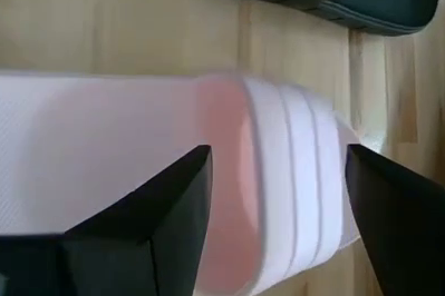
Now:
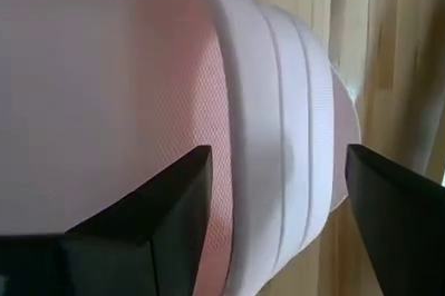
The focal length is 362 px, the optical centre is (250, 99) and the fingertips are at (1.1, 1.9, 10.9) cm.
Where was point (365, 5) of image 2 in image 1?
[382, 70]
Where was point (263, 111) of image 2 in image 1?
[278, 160]
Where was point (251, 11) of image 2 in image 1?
[273, 92]
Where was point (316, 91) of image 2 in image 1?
[323, 145]
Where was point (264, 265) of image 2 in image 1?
[278, 263]
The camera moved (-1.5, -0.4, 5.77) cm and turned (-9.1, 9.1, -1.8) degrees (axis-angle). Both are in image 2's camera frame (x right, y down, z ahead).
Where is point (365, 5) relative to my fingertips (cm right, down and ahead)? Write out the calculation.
In image 1: (382, 70)
Lens distortion: small
Corrected for the turn = (382, 70) rotated by (9.1, -9.1, 1.8) degrees = (324, 17)
Shift in x = 324 − 365 = -41 px
Pixels from centre = 324 − 250 = 74 px
Depth = (focal length × move right − pixels from centre × move ahead) / shift = (362 × (-1.5) − 74 × 5.77) / (-41) = (-543 − 426.98) / (-41) = -969.98 / (-41) = 23.7 cm
Right of the camera = (x − centre x) × depth / focal length = (365 − 250) × 23.7 / 362 = 7.5 cm
Down from the camera = (y − centre y) × depth / focal length = (5 − 99) × 23.7 / 362 = -6.2 cm
From the fingertips = (right, down, depth) − fingertips = (7.5, -6.2, 23.7) − (1.1, 1.9, 10.9) = (6.4, -8.1, 12.8) cm
Between the fingers? no
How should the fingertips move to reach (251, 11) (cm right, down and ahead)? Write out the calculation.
In image 1: (273, 92)
Lens distortion: small
Corrected for the turn = (273, 92) rotated by (9.1, -9.1, 1.8) degrees = (216, 33)
Shift in x = 216 − 251 = -35 px
Pixels from centre = 216 − 250 = -34 px
Depth = (focal length × move right − pixels from centre × move ahead) / shift = (362 × (-1.5) − (-34) × 5.77) / (-35) = (-543 − (-196.18)) / (-35) = -346.82 / (-35) = 9.9 cm
Right of the camera = (x − centre x) × depth / focal length = (251 − 250) × 9.9 / 362 = 0.0 cm
Down from the camera = (y − centre y) × depth / focal length = (11 − 99) × 9.9 / 362 = -2.4 cm
From the fingertips = (right, down, depth) − fingertips = (0.0, -2.4, 9.9) − (1.1, 1.9, 10.9) = (-1.1, -4.3, -1.0) cm
Between the fingers? no
